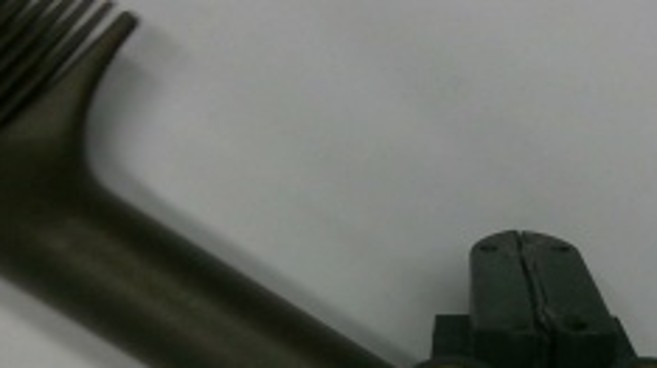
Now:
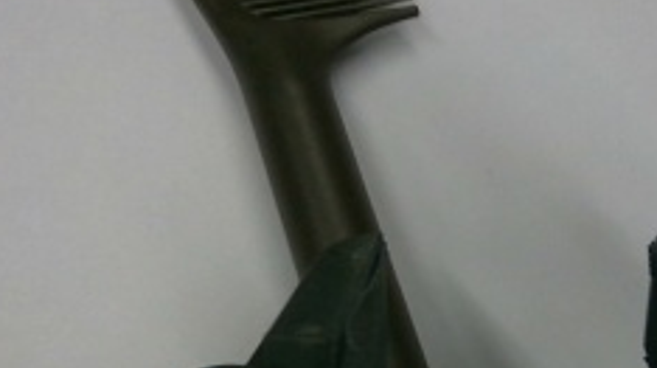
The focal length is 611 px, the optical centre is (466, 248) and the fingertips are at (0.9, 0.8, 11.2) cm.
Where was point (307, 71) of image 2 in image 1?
[67, 192]
